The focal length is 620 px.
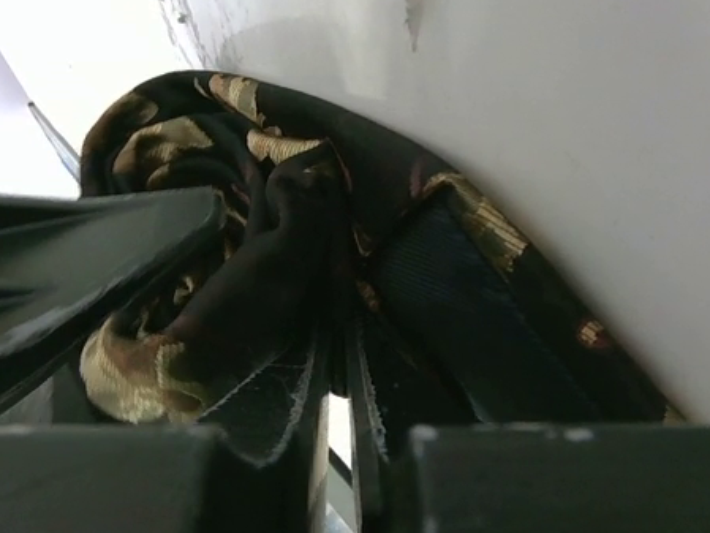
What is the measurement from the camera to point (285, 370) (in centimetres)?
10.2

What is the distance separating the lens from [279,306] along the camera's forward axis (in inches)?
4.12

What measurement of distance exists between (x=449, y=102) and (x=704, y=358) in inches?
1.69

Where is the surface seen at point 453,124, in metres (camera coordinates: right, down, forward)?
(0.013, -0.019, 0.082)

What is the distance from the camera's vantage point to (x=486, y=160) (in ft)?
0.27

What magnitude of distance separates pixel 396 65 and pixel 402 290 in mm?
38

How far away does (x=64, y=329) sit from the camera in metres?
0.11

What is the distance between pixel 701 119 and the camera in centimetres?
5.3

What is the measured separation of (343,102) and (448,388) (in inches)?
1.93

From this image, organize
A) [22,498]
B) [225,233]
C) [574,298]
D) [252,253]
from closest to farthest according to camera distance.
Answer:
1. [22,498]
2. [574,298]
3. [252,253]
4. [225,233]

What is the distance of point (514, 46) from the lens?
65 mm

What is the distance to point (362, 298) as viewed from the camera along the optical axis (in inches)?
4.57

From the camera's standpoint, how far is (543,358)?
86 mm

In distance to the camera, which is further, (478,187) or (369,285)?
(369,285)

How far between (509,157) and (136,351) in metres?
0.07

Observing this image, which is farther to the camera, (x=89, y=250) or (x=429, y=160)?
(x=89, y=250)

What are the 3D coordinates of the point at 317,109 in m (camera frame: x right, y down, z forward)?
(-0.007, -0.027, 0.106)

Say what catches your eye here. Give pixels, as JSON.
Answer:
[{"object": "tie", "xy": [256, 260]}]
